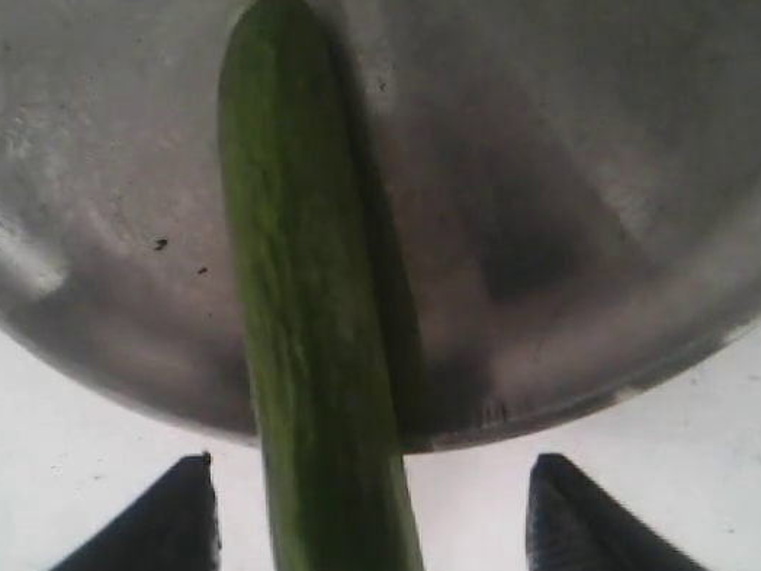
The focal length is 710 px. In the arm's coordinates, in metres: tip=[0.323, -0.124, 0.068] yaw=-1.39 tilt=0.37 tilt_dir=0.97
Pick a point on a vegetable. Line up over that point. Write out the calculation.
Vegetable: at (323, 365)
Spot straight below the gripper: (423, 432)
Gap right in the image ≈ -0.019 m
Gap up in the image ≈ 0.018 m
Image right, in the arm's axes = (cos(yaw), sin(yaw)) = (cos(-1.39), sin(-1.39)) = (0.180, -0.984)
Image up, in the arm's axes = (-sin(yaw), cos(yaw)) = (0.984, 0.180)
Move = gap right × image right + gap up × image up = -0.019 × (0.180, -0.984) + 0.018 × (0.984, 0.180) = (0.014, 0.022) m
Target = tip + move = (0.323, -0.124) + (0.014, 0.022) = (0.337, -0.102) m
Distance to move = √(0.014² + 0.022²) = 0.026 m
Lined up already (within 0.02 m)? 0.026 ≥ 0.02, so no
